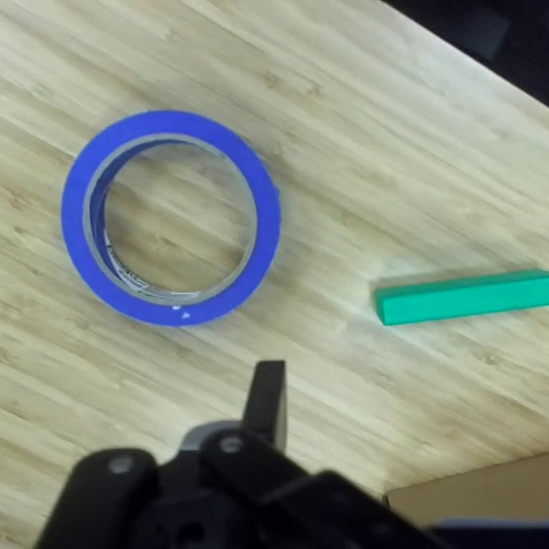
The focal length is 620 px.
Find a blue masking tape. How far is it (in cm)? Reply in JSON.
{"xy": [267, 213], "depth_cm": 29.7}
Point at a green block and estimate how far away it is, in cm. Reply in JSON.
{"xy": [469, 298], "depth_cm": 30.6}
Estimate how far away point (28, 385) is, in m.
0.330
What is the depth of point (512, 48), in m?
1.121
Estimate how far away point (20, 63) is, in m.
0.296
